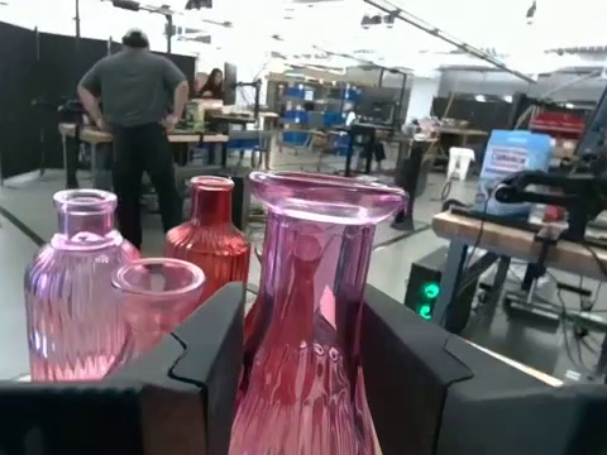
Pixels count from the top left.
How far is the surface at column 243, row 240 away from the surface at column 334, row 99? Report lengths in centimeters.
571 centimetres

Can you tell if the surface at column 334, row 99 is closer to the camera than the surface at column 243, row 240?
No

How far is the surface at column 529, row 43 from me, looking through this camera? Report lengths in centimeters.
512 centimetres

quick q: the surface at column 244, row 124 under 180 centimetres from the cam?
No

I need to know: is the surface at column 539, row 248 nearer the camera than the surface at column 168, row 358 is?
No

What's the camera's distance to the surface at column 76, row 61? Report lengths in centimeters.
425 centimetres

